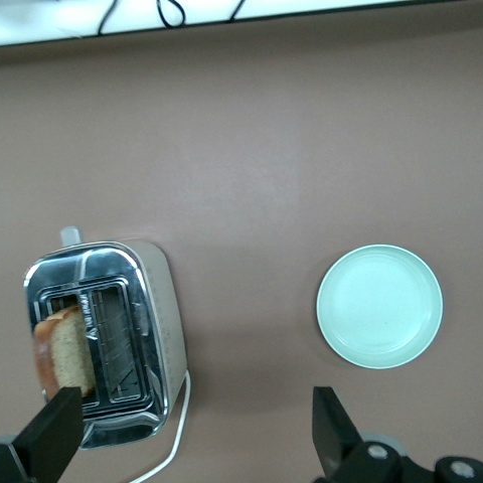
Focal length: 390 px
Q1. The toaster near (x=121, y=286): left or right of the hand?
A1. left

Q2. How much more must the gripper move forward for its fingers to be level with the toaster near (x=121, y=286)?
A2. 12.0 in

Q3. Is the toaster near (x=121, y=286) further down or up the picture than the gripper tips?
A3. up

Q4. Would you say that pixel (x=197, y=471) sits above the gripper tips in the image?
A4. no

